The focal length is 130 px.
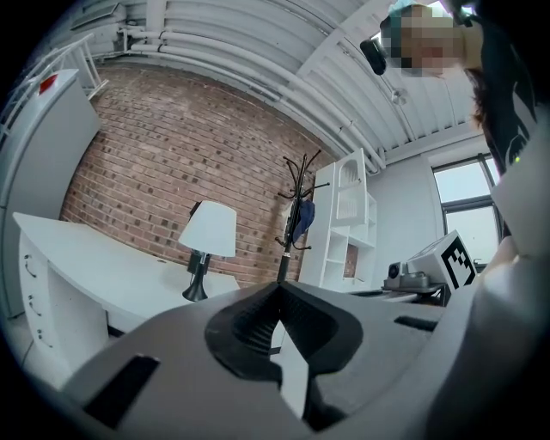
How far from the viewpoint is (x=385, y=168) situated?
1.723 metres

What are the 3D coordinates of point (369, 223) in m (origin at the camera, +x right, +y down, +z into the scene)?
(1.200, 0.061, 1.475)

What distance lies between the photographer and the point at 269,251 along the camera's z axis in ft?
3.460

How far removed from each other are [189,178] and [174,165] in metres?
0.156

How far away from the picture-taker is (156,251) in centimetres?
66.8

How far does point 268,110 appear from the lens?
1233 millimetres

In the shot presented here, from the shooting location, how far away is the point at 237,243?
3.083ft

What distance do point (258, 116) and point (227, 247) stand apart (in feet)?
4.549

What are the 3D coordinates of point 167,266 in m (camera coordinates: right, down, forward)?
(-0.614, 0.274, 0.582)

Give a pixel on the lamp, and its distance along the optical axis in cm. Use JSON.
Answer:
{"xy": [206, 246], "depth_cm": 36.5}

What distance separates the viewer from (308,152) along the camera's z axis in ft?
4.671

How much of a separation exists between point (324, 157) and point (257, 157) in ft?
3.152

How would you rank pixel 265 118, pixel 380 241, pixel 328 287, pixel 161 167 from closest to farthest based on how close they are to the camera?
1. pixel 161 167
2. pixel 328 287
3. pixel 265 118
4. pixel 380 241

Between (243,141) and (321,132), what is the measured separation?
41.37 inches

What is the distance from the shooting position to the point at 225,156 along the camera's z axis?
96.3 centimetres

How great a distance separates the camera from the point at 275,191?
1.147 metres

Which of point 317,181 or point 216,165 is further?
point 317,181

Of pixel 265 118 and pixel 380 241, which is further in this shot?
pixel 380 241
